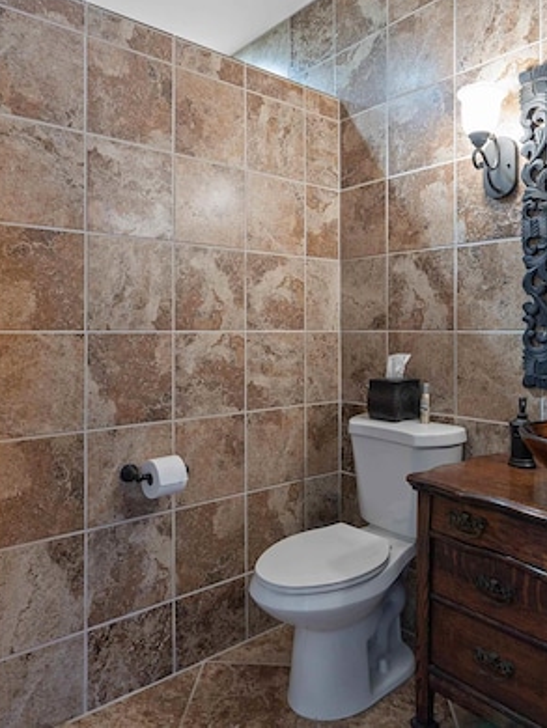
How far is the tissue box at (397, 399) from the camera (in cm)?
210.4
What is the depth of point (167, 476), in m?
1.847
